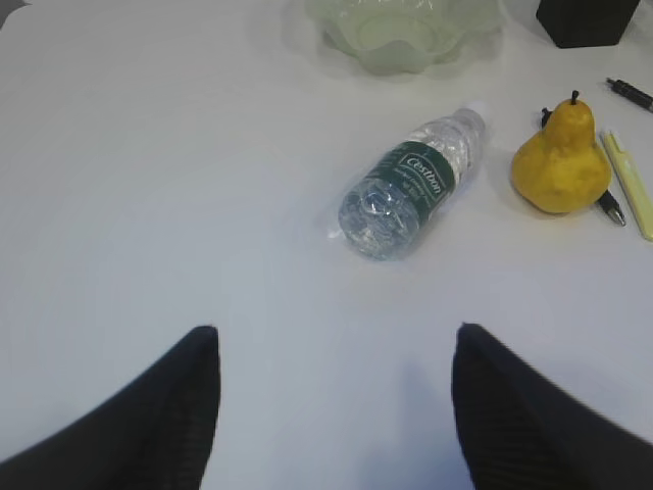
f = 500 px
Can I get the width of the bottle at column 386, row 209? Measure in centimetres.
About 5.8 cm.
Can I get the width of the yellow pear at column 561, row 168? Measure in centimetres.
About 6.7 cm.
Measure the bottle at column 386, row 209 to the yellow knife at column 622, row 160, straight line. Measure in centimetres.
I'd say 24.4 cm.
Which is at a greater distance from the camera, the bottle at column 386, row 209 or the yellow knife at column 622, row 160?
It would be the yellow knife.
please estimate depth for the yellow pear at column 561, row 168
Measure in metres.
Approximately 0.388 m.
